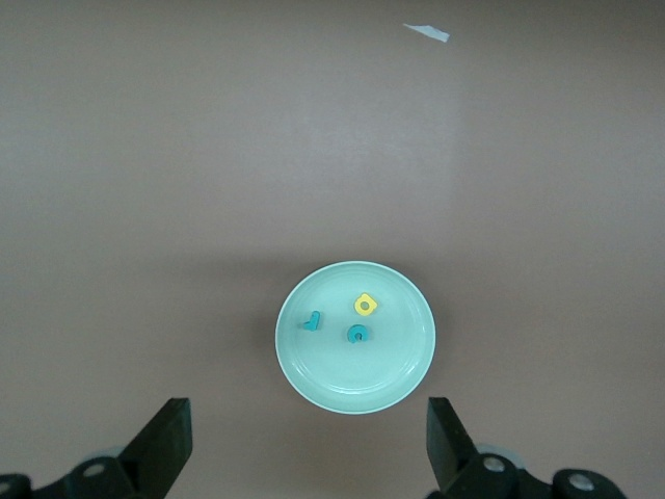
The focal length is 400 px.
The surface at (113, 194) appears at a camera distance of 489 mm.
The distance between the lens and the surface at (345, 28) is 465 mm.
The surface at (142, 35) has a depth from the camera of 462 mm.
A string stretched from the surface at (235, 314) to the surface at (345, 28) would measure 370 mm.
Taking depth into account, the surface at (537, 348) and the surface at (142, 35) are 621 mm apart.
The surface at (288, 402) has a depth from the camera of 533 mm.
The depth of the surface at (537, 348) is 526 mm.
